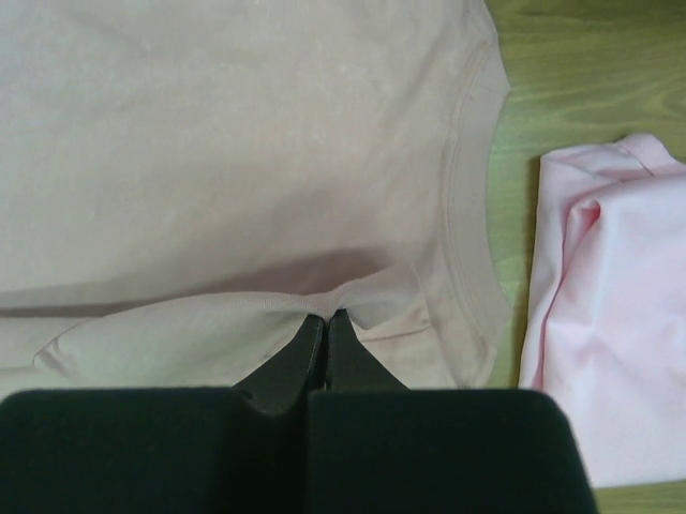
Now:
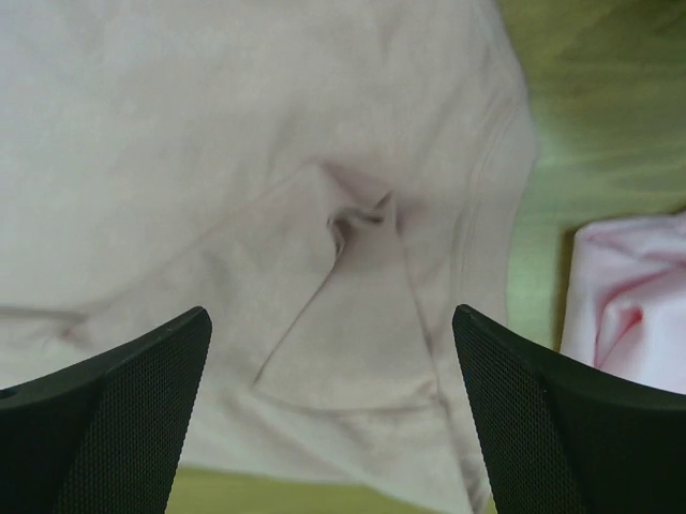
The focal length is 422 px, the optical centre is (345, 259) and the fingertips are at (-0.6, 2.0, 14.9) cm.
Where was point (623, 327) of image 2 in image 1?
[585, 225]
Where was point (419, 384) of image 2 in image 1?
[410, 312]
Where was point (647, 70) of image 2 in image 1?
[589, 24]
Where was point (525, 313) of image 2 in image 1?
[502, 232]
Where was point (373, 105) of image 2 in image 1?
[373, 47]
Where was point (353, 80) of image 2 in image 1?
[355, 25]
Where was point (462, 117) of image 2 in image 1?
[447, 57]
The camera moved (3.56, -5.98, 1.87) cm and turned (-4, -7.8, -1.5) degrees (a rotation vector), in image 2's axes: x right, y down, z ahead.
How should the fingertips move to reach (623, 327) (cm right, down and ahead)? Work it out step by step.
Match in image 1: (585, 225)
Lens distortion: small
With the camera's turn undone = (585, 225) rotated by (4, 7.8, 1.5) degrees = (672, 198)
Shift in y = 198 - 327 = -129 px
Pixels from centre = 198 - 259 = -61 px
Depth = (focal length · move down - pixels from centre · move ahead) / shift = (422 · (-5.98) - (-61) · 1.87) / (-129) = (-2523.56 - (-114.07)) / (-129) = -2409.49 / (-129) = 18.7 cm
Right of the camera ≈ 12.5 cm
Down from the camera ≈ 3.1 cm
From the fingertips = (right, down, depth) - fingertips = (12.5, 3.1, 18.7) - (-0.6, 2.0, 14.9) = (13.1, 1.1, 3.8) cm
Between the fingers? no
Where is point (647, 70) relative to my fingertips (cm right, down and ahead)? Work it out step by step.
Match in image 1: (589, 24)
Lens distortion: small
With the camera's turn undone = (589, 24) rotated by (4, 7.8, 1.5) degrees = (694, -34)
Shift in y = -34 - 70 = -104 px
Pixels from centre = -34 - 259 = -293 px
Depth = (focal length · move down - pixels from centre · move ahead) / shift = (422 · (-5.98) - (-293) · 1.87) / (-104) = (-2523.56 - (-547.91)) / (-104) = -1975.65 / (-104) = 19.0 cm
Right of the camera ≈ 13.8 cm
Down from the camera ≈ -8.6 cm
From the fingertips = (right, down, depth) - fingertips = (13.8, -8.6, 19.0) - (-0.6, 2.0, 14.9) = (14.4, -10.6, 4.1) cm
Between the fingers? no
